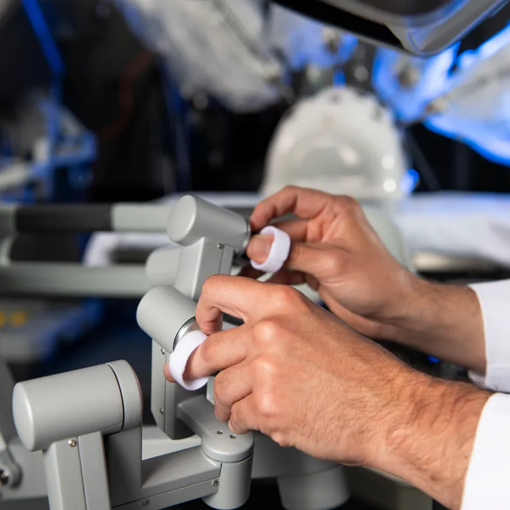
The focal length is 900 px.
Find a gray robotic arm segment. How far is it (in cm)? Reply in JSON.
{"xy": [74, 405], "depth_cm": 59.4}
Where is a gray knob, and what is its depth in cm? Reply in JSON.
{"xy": [164, 314], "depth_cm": 66.5}
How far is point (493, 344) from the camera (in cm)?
83.4
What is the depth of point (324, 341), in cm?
62.2
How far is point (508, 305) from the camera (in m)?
0.845
